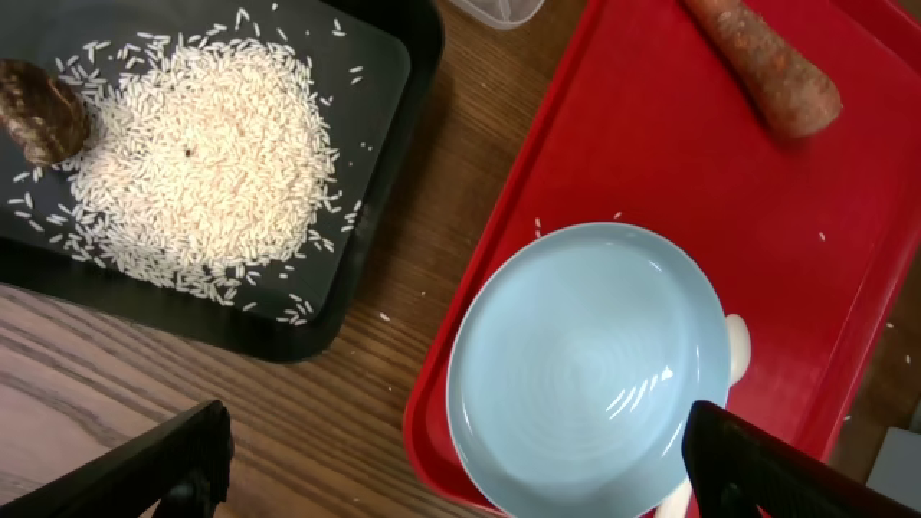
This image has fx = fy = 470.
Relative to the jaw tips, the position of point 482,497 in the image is lower.
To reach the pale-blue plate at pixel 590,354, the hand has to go right.
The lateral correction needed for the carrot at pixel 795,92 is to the right.
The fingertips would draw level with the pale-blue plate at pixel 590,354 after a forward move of 17 cm.
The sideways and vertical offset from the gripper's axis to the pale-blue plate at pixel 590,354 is 8 cm to the right and 11 cm down.
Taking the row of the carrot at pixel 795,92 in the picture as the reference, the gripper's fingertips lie below it.
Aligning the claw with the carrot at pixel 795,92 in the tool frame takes 20 cm to the right and 4 cm up.
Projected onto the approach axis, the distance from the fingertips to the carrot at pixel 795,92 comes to 22 cm.
